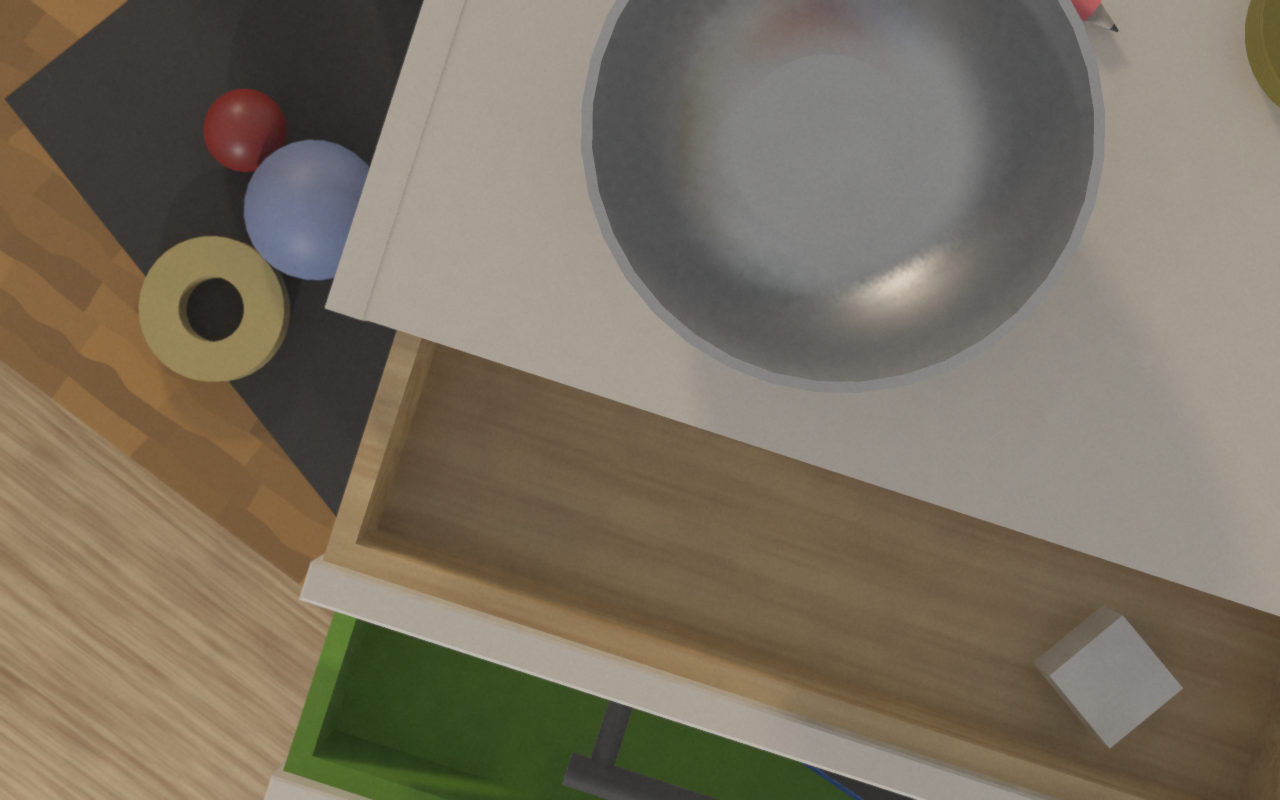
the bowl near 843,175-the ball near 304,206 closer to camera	the bowl
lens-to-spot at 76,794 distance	1.766 metres
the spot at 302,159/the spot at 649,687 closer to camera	the spot at 649,687
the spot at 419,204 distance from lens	0.657 metres
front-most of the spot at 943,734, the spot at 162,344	the spot at 943,734
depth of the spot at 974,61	0.642 metres
